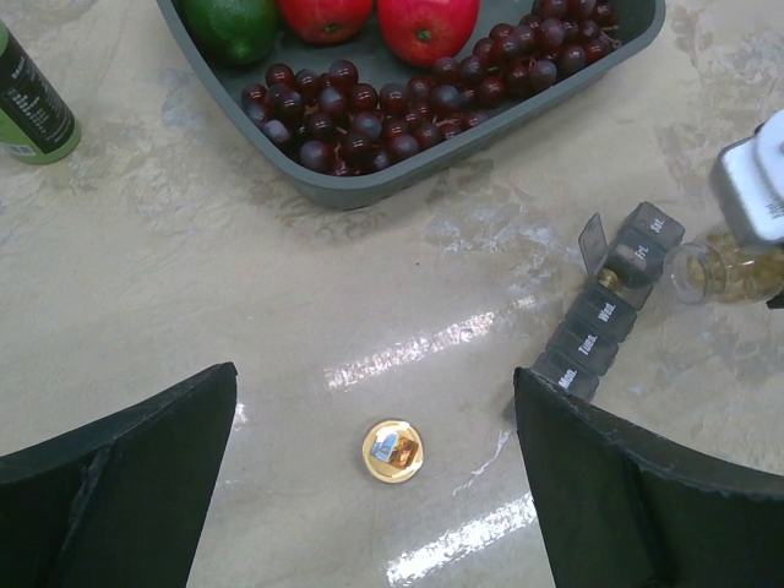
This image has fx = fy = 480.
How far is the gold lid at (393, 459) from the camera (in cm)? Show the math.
Actual size ≈ 3.6 cm
Opposite edges: (393, 420), (393, 482)
Size in the image = 482 - 420 = 62 px
Depth = focal length · actual size / size in the image = 480 · 3.6 / 62 = 27.9 cm
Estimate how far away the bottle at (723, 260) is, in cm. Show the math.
Actual size ≈ 4.5 cm
Opposite edges: (723, 224), (723, 303)
Size in the image = 303 - 224 = 79 px
Depth = focal length · actual size / size in the image = 480 · 4.5 / 79 = 27.3 cm
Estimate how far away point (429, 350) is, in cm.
32.4
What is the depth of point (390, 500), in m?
0.292
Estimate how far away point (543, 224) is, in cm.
36.7
